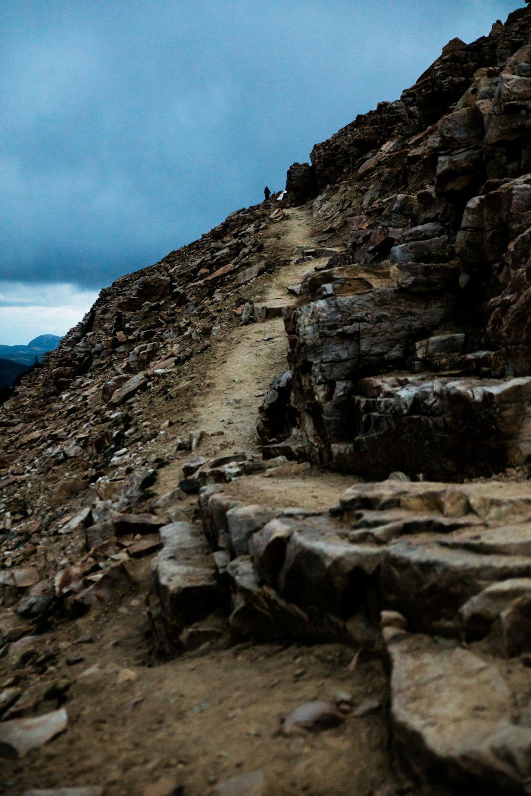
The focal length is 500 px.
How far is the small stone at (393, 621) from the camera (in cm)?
456.6
